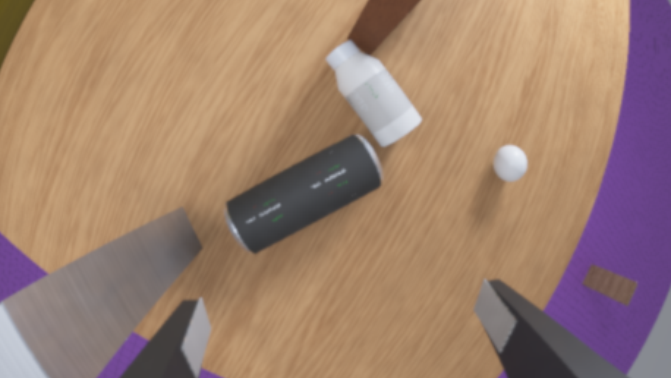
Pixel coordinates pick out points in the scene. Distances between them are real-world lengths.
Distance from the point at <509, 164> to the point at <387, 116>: 14.9cm
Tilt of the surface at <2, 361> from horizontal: 0°
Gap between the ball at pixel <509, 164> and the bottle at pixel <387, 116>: 10.5cm
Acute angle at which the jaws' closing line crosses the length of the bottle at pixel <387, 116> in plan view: 54°
